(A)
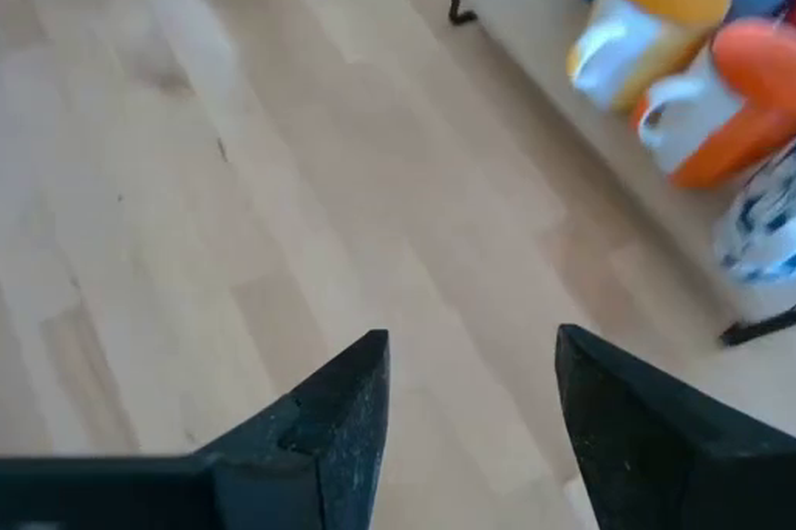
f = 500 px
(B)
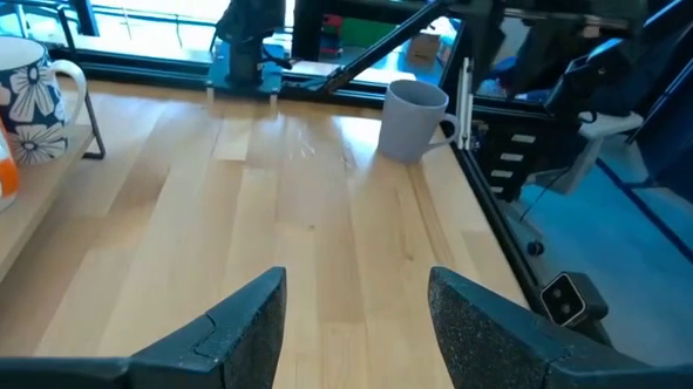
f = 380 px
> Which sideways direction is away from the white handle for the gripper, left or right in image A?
left
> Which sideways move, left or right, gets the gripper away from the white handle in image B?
right
